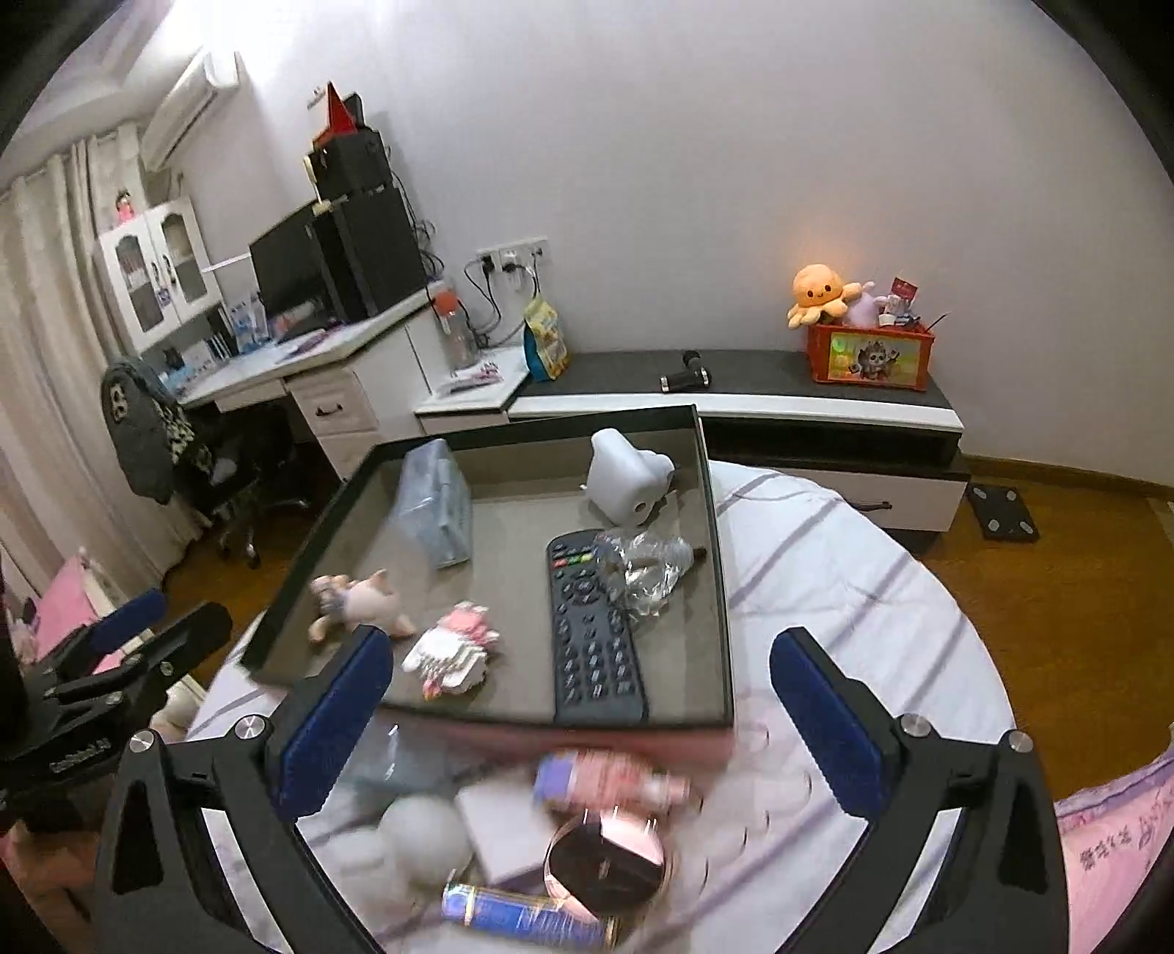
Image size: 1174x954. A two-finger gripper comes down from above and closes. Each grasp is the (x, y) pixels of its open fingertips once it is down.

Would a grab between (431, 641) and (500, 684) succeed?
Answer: Yes

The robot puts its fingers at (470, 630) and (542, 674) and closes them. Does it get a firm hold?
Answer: No

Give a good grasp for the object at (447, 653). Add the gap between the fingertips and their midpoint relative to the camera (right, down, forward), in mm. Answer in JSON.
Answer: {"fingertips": [[400, 689], [517, 629]], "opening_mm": 80, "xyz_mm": [-70, 91, 245]}

